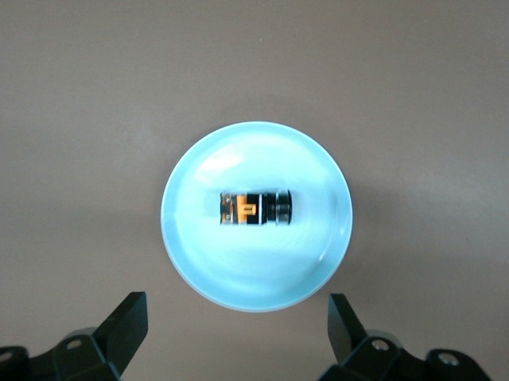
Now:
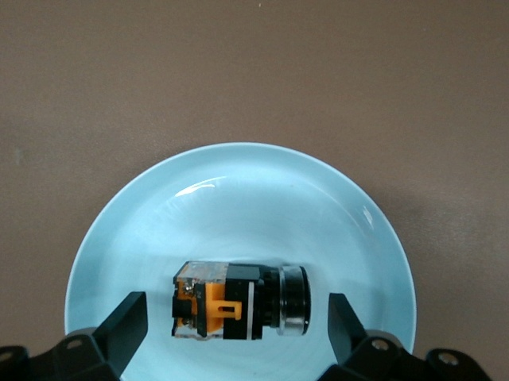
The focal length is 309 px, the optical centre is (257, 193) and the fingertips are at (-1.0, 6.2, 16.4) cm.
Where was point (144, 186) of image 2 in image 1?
[199, 148]
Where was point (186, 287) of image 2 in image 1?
[226, 198]
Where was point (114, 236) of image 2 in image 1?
[184, 178]
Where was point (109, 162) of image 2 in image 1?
[177, 136]
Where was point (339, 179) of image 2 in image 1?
[309, 141]
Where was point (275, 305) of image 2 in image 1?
[273, 208]
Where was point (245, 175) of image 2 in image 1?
[255, 140]
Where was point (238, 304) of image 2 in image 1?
[254, 206]
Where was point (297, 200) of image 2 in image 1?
[286, 154]
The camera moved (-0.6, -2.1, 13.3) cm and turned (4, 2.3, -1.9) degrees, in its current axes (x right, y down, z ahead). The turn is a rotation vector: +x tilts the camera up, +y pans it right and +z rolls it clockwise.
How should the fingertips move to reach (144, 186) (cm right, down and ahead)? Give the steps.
Same point in image 1: (199, 148)
Lens distortion: small
With the camera's turn undone = (199, 148) rotated by (-4, -2.3, 1.9) degrees = (188, 167)
Shift in x = 188 - 144 = 44 px
Pixels from centre = 188 - 257 = -69 px
Depth = (focal length · move right - pixels from centre · move ahead) / shift = (309 · (-0.6) - (-69) · 13.3) / 44 = (-185.4 - (-917.7)) / 44 = 732.3 / 44 = 16.6 cm
Right of the camera = (x - centre x) · depth / focal length = (144 - 257) · 16.6 / 309 = -6.1 cm
Down from the camera = (y - centre y) · depth / focal length = (186 - 193) · 16.6 / 309 = -0.4 cm
Offset = (right, down, depth) - fingertips = (-6.1, -0.4, 16.6) - (-1.0, 6.2, 16.4) = (-5.1, -6.6, 0.2) cm
Between the fingers? no
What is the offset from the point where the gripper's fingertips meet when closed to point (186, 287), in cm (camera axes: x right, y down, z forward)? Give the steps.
Same point in image 1: (226, 198)
Lens distortion: small
With the camera's turn undone = (226, 198) rotated by (-4, -2.3, 1.9) degrees = (213, 218)
Shift in y = 218 - 287 = -69 px
Pixels from centre = 218 - 193 = 25 px
Depth = (focal length · move down - pixels from centre · move ahead) / shift = (309 · (-2.1) - 25 · 13.3) / (-69) = (-648.9 - 332.5) / (-69) = -981.4 / (-69) = 14.2 cm
Right of the camera = (x - centre x) · depth / focal length = (186 - 257) · 14.2 / 309 = -3.3 cm
Down from the camera = (y - centre y) · depth / focal length = (287 - 193) · 14.2 / 309 = 4.3 cm
Offset = (right, down, depth) - fingertips = (-3.3, 4.3, 14.2) - (-1.0, 6.2, 16.4) = (-2.3, -1.9, -2.2) cm
Between the fingers? no
